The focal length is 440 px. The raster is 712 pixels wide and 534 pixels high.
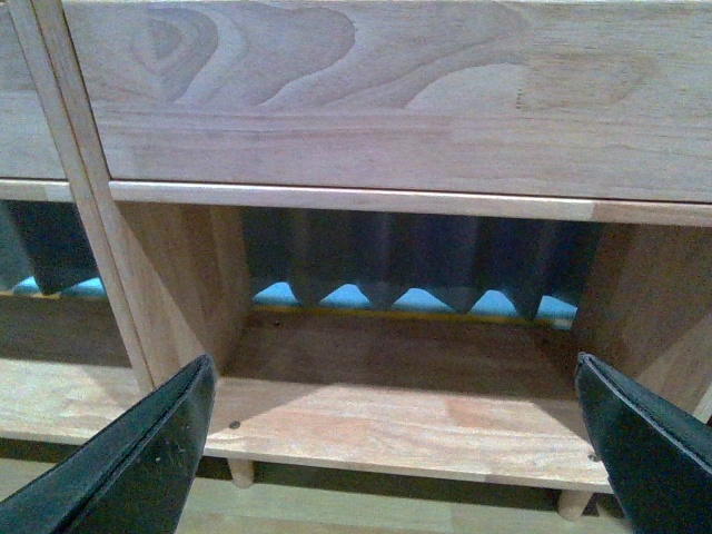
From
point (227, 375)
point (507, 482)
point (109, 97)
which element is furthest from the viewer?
point (227, 375)

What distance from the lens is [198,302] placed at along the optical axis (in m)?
0.559

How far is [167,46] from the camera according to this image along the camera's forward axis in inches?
12.29

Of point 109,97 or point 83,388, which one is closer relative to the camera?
point 109,97

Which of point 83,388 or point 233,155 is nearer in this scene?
point 233,155

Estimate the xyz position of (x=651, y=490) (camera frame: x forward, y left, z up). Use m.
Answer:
(0.079, -0.053, -0.039)

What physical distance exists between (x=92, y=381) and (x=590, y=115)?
695 mm

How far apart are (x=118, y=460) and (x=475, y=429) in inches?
22.99

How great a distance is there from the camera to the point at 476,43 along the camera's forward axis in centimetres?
29.2

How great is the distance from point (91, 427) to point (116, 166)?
38.9 centimetres

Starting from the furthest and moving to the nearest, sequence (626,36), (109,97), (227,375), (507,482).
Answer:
(227,375) → (507,482) → (109,97) → (626,36)

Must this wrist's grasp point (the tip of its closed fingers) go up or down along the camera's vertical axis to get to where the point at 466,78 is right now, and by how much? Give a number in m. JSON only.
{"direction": "up", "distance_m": 0.156}

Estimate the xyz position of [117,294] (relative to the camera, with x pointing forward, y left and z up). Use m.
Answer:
(0.435, 0.236, -0.022)

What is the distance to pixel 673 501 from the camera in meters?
0.074

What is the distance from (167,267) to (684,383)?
1.868ft

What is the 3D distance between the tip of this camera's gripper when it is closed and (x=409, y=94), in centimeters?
26.1

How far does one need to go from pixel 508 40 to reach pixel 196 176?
0.253m

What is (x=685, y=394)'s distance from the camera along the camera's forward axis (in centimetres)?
47.4

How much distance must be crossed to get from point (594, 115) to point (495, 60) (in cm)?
8.2

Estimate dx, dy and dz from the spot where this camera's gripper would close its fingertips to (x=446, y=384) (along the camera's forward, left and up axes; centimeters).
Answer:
(56.1, -12.7, -14.5)

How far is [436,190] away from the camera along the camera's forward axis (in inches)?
13.87

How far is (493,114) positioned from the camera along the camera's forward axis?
1.032 feet

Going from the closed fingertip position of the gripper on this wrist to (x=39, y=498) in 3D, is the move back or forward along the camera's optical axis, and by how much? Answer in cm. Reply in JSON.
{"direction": "back", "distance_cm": 3.9}

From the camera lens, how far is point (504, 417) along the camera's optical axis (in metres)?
0.605

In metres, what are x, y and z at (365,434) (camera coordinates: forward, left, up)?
(0.582, -0.012, -0.213)

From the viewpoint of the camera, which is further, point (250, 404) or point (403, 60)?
point (250, 404)

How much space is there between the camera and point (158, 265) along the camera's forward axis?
0.452 meters
